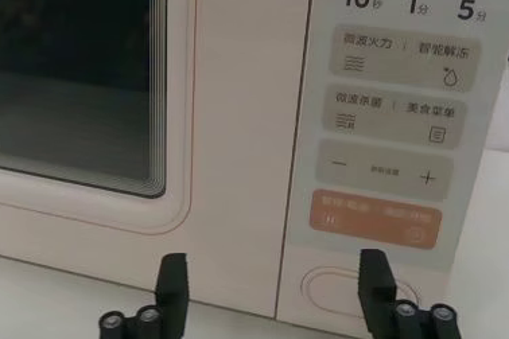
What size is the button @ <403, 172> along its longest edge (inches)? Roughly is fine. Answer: 2
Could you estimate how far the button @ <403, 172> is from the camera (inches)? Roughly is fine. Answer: 9
